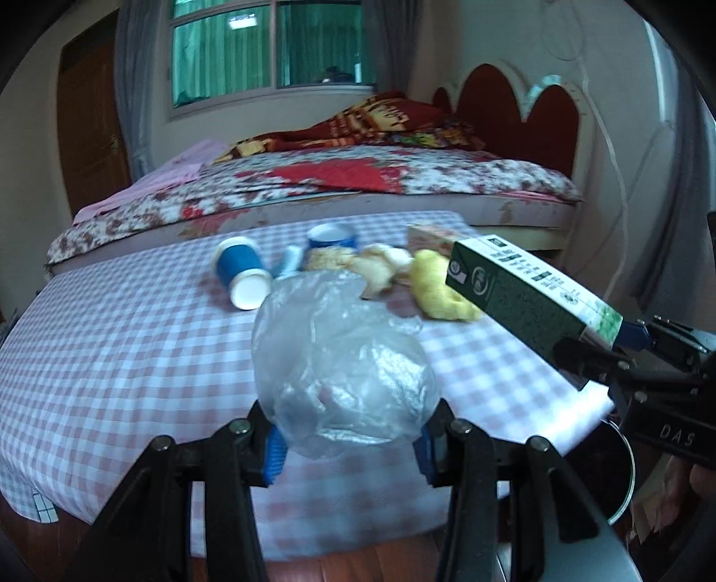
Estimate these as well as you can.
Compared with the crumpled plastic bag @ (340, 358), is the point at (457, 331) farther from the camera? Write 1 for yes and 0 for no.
1
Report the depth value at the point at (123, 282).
about 38cm
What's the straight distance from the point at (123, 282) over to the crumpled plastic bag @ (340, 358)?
about 52cm
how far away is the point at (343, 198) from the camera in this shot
about 60cm
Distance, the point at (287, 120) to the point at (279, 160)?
about 113cm
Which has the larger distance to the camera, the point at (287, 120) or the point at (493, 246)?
the point at (287, 120)
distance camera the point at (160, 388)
about 22cm
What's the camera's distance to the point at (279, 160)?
about 82cm
